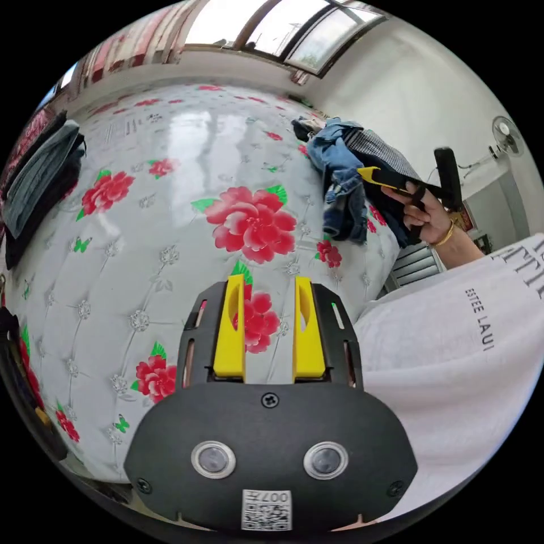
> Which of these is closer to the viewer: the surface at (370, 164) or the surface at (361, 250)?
the surface at (361, 250)
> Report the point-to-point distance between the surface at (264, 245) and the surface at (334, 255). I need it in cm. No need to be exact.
24 cm
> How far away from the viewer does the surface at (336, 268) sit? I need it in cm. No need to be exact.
48 cm
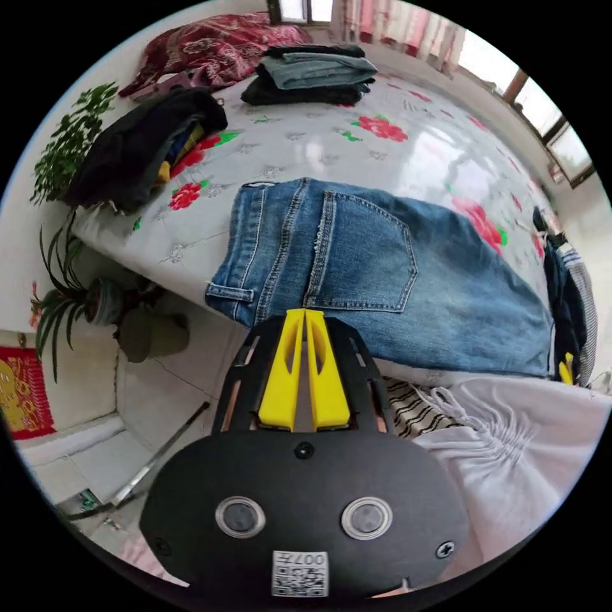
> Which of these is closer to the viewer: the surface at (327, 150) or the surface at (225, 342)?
the surface at (327, 150)
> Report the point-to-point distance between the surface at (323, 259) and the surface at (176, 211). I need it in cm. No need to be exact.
40 cm
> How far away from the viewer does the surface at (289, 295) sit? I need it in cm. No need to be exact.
24 cm
